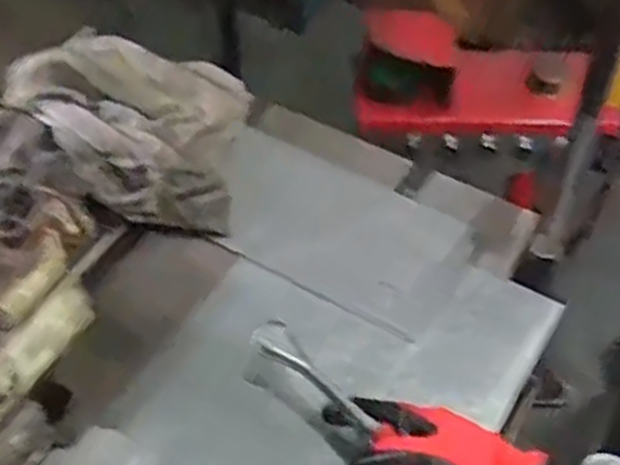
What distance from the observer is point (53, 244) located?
0.55 m

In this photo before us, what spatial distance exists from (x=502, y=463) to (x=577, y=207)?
0.89 meters

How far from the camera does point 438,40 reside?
121.5cm

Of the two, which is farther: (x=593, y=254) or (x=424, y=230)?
(x=593, y=254)

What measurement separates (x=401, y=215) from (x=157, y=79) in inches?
10.69

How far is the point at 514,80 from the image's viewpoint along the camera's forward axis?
1.25 m

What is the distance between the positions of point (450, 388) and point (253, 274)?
188mm

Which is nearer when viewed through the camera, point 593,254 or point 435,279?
point 435,279

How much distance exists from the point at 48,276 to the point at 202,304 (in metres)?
0.17

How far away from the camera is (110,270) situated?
0.72 meters

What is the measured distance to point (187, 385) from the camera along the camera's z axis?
63.6 cm

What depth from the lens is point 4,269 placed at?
0.53 m

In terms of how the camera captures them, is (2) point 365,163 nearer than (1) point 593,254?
Yes

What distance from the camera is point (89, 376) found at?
0.67m

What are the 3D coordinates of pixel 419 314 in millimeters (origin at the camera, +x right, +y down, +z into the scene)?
(90, 67, 694)

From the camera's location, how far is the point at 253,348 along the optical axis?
0.65 m

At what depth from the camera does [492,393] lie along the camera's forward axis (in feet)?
2.15

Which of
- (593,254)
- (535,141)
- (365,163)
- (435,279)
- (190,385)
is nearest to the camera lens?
(190,385)

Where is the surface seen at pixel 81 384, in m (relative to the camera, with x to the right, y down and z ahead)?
(-0.175, 0.118, 0.665)

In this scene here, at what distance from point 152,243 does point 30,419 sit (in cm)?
20.9

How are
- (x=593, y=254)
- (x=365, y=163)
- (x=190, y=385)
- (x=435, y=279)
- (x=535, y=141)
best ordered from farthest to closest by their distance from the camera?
(x=593, y=254), (x=535, y=141), (x=365, y=163), (x=435, y=279), (x=190, y=385)

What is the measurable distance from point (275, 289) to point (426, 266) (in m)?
0.14

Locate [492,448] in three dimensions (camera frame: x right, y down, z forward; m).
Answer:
(0.120, 0.142, 0.548)
